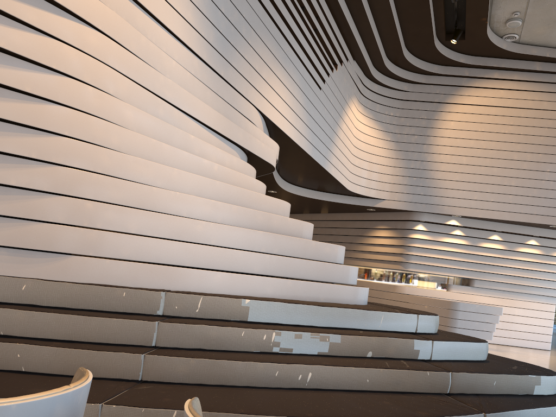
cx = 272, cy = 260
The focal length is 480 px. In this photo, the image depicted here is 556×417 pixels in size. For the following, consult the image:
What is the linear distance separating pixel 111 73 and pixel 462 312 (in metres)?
8.76

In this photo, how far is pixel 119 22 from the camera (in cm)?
320

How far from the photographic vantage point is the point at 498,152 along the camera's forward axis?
994 centimetres

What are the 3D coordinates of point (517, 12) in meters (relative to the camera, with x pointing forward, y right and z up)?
(8.42, 4.32, 4.36)

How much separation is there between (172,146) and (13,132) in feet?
3.78

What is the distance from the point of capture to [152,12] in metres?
3.49

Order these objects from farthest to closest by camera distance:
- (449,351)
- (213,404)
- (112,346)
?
(449,351), (112,346), (213,404)

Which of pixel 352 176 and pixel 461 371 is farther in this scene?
pixel 352 176

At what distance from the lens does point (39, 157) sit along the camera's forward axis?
9.41 feet

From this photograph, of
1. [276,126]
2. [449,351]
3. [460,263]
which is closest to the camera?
[449,351]

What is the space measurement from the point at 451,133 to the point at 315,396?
8.62 m

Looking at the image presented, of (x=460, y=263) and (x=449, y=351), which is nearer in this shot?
(x=449, y=351)

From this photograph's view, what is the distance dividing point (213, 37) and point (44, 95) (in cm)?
196

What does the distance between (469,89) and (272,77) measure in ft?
20.5

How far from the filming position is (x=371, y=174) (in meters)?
10.1

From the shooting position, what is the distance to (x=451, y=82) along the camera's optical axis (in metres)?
10.0

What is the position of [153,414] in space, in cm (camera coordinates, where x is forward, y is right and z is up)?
(245, -61, -79)

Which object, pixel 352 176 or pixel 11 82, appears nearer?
pixel 11 82

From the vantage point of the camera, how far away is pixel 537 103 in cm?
983

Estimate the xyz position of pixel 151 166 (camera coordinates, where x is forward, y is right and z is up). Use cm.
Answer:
(340, -86, 67)

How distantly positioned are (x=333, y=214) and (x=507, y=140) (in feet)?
13.9

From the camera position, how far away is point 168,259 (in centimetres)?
338

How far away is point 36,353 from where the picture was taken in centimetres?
274
